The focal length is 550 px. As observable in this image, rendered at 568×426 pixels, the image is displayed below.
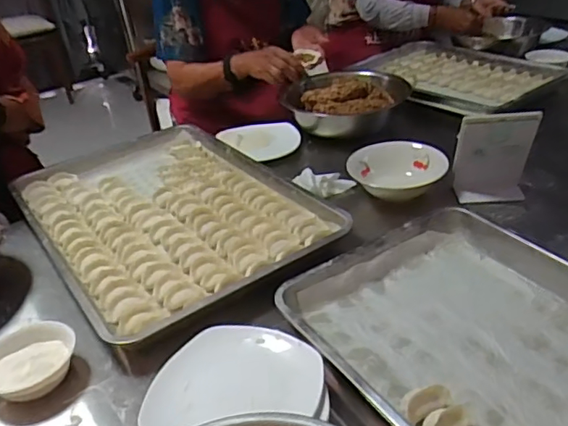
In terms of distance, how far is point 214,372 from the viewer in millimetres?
618

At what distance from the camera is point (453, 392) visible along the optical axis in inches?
23.45

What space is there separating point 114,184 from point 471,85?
83.6cm

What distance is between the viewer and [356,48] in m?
1.684

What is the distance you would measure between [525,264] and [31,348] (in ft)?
2.094

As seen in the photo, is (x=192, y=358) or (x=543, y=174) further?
(x=543, y=174)

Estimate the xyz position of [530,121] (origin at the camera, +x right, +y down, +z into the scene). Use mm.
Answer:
(369, -137, 810)

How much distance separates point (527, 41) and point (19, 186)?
47.94 inches

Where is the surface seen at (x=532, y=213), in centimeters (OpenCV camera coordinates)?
(39.4, 0.1, 85.7)

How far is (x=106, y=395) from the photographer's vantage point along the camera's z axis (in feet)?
2.137

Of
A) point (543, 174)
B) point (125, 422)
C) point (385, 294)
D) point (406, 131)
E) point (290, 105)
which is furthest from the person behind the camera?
point (406, 131)

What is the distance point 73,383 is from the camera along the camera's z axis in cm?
66.9

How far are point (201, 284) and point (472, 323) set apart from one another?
364 mm

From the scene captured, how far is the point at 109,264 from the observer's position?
83.0 centimetres

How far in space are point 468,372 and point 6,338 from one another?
1.837ft

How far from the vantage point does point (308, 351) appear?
61.7cm

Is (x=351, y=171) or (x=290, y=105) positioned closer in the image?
(x=351, y=171)

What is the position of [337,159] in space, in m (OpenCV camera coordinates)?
(0.109, -0.109, 1.103)

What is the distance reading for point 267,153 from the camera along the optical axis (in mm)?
1099

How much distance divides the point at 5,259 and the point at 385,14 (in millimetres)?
1132

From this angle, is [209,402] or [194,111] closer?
[209,402]

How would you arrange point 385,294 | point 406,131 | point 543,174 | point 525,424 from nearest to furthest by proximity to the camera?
point 525,424
point 385,294
point 543,174
point 406,131

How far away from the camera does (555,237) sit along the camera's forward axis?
0.792 meters
